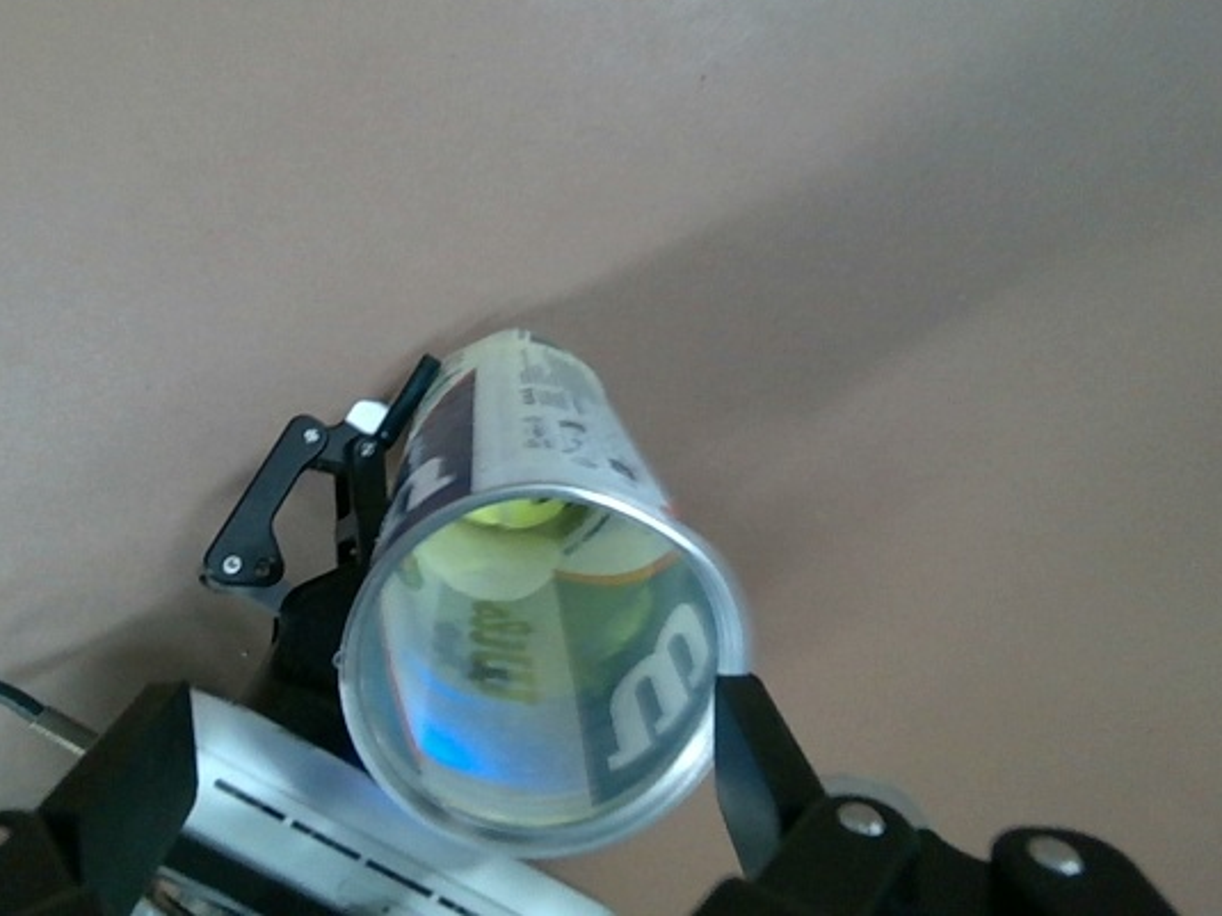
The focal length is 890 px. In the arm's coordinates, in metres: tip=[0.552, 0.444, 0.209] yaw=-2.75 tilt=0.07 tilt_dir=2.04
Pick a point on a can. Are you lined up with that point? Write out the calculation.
Can: pixel (542, 636)
Spot straight below the gripper: (480, 423)
Gap right in the picture ≈ 0.018 m
Gap up in the picture ≈ -0.017 m
Picture right, in the arm's axes = (cos(yaw), sin(yaw)) = (cos(-2.75), sin(-2.75)) = (-0.924, -0.382)
Picture up, in the arm's axes = (-sin(yaw), cos(yaw)) = (0.382, -0.924)
Move = gap right × picture right + gap up × picture up = 0.018 × (-0.924, -0.382) + (-0.017) × (0.382, -0.924) = (-0.023, 0.009) m
Target = tip + move = (0.552, 0.444) + (-0.023, 0.009) = (0.529, 0.453) m
Distance to move = √((-0.023)² + 0.009²) = 0.025 m
Lined up (within 0.02 m)? 0.025 ≥ 0.02, so no
